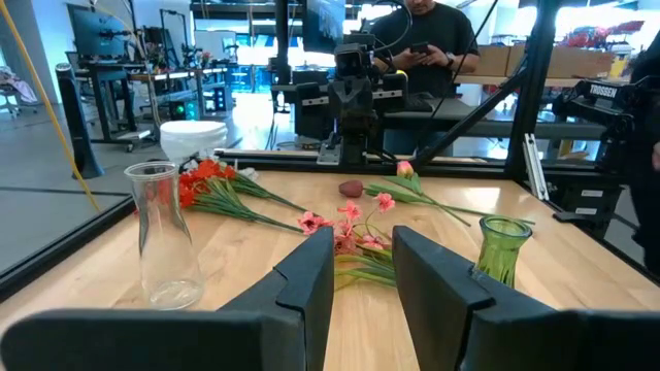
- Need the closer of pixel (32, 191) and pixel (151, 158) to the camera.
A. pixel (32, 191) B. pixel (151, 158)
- A
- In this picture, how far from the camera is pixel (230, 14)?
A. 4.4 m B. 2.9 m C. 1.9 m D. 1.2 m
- A
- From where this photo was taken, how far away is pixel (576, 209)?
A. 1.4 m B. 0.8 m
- B
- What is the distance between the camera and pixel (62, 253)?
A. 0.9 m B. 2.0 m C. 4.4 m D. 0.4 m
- D
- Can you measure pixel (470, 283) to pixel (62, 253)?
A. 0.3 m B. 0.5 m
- B
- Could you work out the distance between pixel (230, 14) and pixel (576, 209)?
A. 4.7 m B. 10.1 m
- A
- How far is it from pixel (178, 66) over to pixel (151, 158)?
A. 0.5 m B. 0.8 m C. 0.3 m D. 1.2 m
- D
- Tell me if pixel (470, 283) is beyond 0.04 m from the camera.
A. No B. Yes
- B
